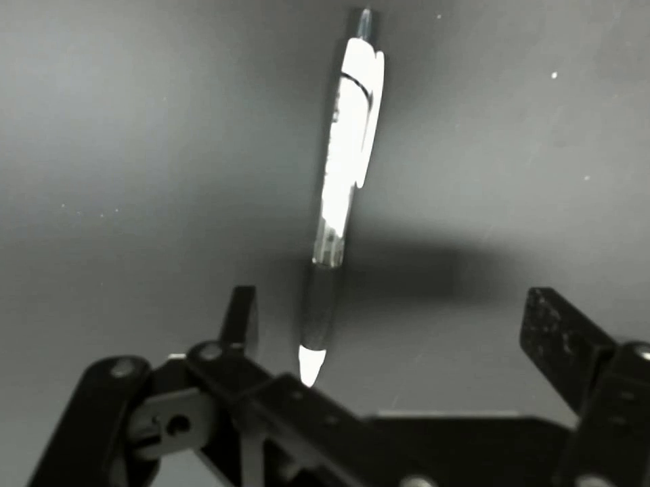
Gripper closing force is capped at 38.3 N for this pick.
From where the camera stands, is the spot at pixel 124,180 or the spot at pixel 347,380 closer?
The spot at pixel 124,180

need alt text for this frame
A white pen with a dark grip lies on a dark surface near an open black gripper.

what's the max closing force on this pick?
38.3 N

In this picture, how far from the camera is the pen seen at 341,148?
17.7 cm

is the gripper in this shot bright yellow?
No, it's black.

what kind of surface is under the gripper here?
It's a plain, smooth dark grey surface with a few small light specks.

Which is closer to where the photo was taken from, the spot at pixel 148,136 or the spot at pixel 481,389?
The spot at pixel 148,136

